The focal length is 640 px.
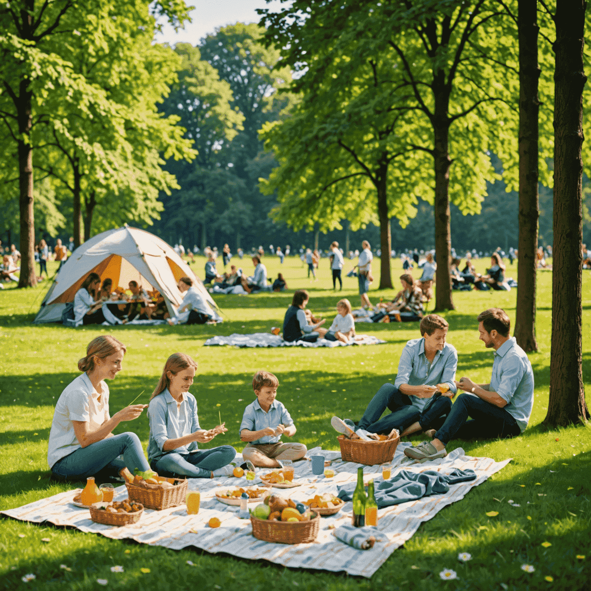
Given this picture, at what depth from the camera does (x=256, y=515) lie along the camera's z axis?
14.5ft

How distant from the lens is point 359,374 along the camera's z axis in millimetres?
10844

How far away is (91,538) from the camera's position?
14.7ft

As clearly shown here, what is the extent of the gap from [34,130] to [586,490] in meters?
22.7

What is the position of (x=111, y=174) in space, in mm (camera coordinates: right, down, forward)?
(-6132, -4035, 21109)

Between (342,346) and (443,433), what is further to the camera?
(342,346)

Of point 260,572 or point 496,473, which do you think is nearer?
point 260,572

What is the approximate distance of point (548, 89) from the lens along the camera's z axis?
58.9ft

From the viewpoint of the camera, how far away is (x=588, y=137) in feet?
61.2

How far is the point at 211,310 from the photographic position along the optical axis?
17.5 meters

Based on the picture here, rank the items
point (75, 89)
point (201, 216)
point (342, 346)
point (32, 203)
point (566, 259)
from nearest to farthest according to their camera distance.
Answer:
point (566, 259)
point (342, 346)
point (75, 89)
point (32, 203)
point (201, 216)

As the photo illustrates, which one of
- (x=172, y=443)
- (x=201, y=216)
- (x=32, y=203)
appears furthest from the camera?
(x=201, y=216)

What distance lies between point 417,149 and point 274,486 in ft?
60.4

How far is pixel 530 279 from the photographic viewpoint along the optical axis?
11023 mm

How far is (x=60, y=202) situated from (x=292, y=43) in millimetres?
40919

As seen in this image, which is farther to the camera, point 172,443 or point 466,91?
point 466,91

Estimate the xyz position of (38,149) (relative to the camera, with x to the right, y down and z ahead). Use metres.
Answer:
(-10.78, -6.13, 26.61)

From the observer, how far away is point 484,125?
2159cm

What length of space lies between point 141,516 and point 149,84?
27.5 m

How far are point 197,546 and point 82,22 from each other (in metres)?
19.9

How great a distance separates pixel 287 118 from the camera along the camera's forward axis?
2528cm

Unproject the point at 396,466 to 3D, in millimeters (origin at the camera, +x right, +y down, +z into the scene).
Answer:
(994, 1679, 6250)

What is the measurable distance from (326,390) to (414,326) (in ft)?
24.6
